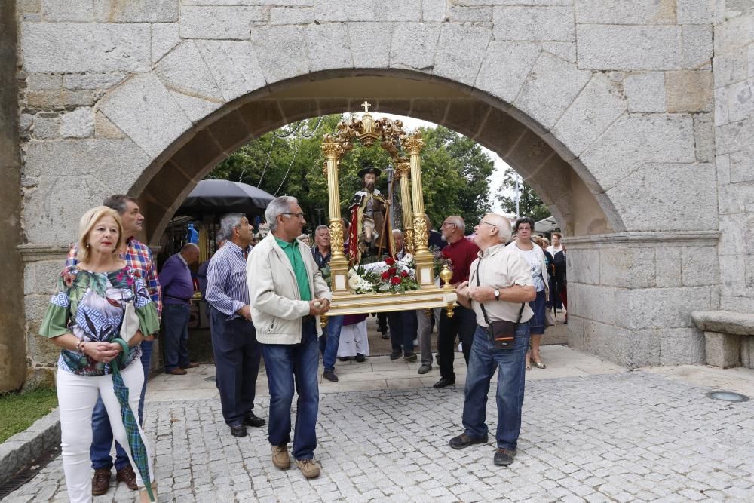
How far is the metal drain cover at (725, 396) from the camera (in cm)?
448.4
